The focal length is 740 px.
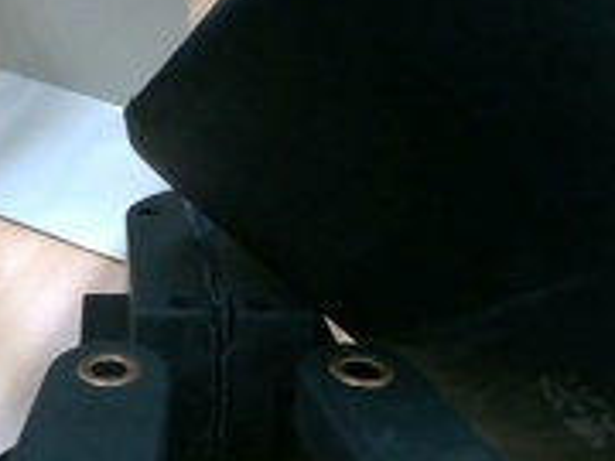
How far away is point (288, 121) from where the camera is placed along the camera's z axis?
0.083 metres

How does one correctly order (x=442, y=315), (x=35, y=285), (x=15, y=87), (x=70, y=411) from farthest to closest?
1. (x=15, y=87)
2. (x=35, y=285)
3. (x=442, y=315)
4. (x=70, y=411)

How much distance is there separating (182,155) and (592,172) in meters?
0.044

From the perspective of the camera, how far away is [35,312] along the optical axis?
10.15 inches

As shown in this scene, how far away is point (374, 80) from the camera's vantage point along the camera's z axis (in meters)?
0.076

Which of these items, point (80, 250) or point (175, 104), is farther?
point (80, 250)

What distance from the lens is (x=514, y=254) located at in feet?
0.269

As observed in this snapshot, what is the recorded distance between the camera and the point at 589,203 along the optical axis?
0.076m

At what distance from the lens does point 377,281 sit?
91 mm

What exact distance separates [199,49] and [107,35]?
0.829 feet

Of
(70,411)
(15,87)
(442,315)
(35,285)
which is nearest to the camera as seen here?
(70,411)

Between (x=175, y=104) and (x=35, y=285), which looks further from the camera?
(x=35, y=285)

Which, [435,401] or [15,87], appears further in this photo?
[15,87]

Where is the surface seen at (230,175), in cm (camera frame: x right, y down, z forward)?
(-1.0, -0.7, 9.1)

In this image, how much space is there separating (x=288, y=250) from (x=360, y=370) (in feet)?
0.060

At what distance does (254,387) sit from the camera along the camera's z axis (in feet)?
0.303

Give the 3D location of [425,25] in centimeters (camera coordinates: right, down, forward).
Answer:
(1.0, -1.8, 7.2)

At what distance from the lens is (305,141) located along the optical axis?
0.274ft

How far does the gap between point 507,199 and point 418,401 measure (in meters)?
0.022

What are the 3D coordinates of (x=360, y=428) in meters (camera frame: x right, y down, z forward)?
(0.005, 0.019, 0.071)

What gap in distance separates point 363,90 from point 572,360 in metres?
0.036

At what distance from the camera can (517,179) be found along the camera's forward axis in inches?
3.04

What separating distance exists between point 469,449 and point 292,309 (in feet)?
0.099
